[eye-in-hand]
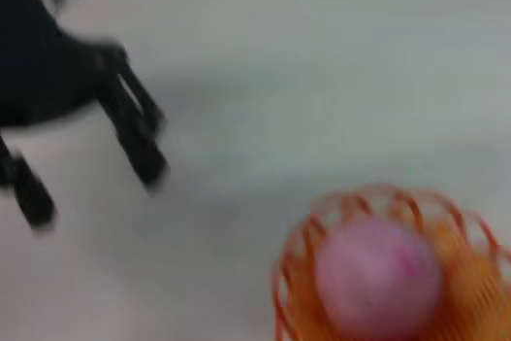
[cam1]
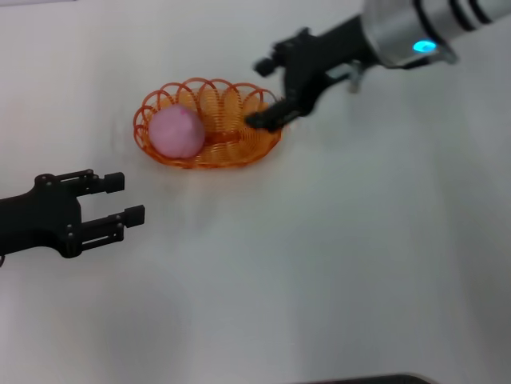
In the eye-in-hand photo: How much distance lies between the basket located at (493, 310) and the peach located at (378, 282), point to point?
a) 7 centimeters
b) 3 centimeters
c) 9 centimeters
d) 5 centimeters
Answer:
a
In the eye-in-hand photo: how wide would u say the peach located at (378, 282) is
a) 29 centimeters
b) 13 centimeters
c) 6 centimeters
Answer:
c
